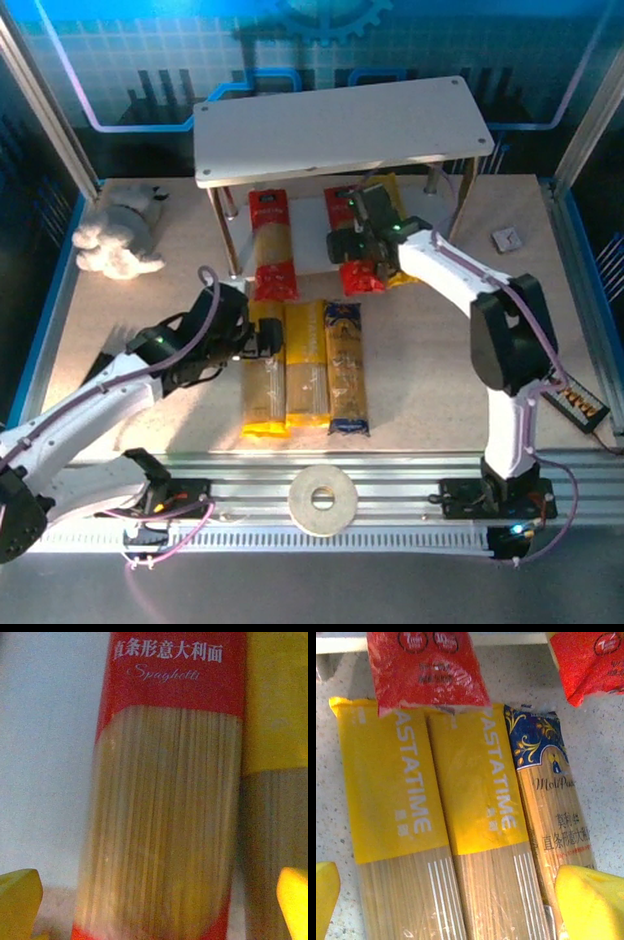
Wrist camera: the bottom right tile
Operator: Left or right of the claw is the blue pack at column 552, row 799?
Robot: Right
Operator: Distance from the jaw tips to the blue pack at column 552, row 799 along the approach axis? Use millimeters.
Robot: About 152 millimeters
